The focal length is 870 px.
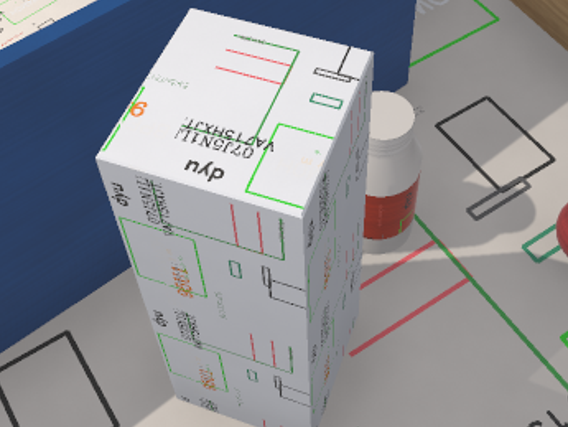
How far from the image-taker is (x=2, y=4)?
0.457 meters

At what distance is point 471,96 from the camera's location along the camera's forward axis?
0.530 meters

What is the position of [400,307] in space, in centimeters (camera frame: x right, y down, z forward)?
(6.0, 4.7, 45.3)

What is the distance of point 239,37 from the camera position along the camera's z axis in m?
0.298

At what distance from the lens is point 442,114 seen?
523mm

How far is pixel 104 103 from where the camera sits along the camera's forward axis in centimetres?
37.3

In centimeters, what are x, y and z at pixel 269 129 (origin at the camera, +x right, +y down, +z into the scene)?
(-0.5, -2.7, 27.5)

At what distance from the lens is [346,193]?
31.7 cm

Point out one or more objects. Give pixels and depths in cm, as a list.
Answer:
- bottle [391,173]: 41.5 cm
- box [247,213]: 26.6 cm

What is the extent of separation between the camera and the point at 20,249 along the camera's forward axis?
1.323ft

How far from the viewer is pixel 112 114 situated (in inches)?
15.01
